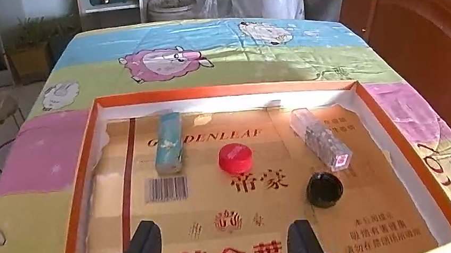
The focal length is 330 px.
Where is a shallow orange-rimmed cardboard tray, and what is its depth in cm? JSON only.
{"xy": [394, 222], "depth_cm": 25.0}
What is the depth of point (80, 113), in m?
0.35
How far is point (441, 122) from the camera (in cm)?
37.4
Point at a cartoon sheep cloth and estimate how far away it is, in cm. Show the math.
Position in the image: (166, 63)
Opposite edges: (127, 68), (207, 59)
Size in pixels = √((207 - 127)² + (68 - 59)²) = 81 px
Physical size ≈ 11.5 cm
Depth = focal length · physical size / size in pixels = 330 · 11.5 / 81 = 46.9 cm
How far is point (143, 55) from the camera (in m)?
0.47
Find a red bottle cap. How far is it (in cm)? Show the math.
Position in the image: (234, 157)
Opposite edges: (218, 158), (251, 158)
Size in pixels = 251 - 218 = 33 px
Physical size ≈ 2.8 cm
Depth = focal length · physical size / size in pixels = 330 · 2.8 / 33 = 28.0 cm
